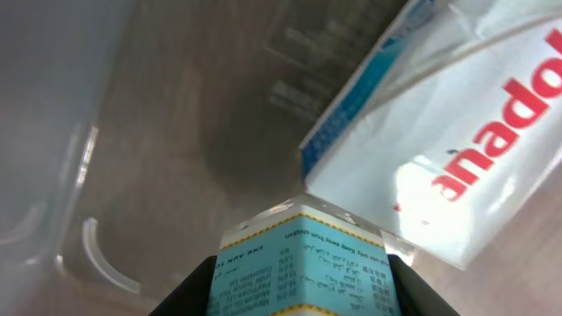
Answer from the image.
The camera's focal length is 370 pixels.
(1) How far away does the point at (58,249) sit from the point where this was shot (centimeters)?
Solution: 12.4
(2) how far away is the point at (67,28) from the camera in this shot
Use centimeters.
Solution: 9.4
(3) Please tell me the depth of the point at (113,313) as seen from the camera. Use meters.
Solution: 0.137
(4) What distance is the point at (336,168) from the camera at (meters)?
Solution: 0.074
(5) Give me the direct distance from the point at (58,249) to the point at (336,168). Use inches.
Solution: 3.9
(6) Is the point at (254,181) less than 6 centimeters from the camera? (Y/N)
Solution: N
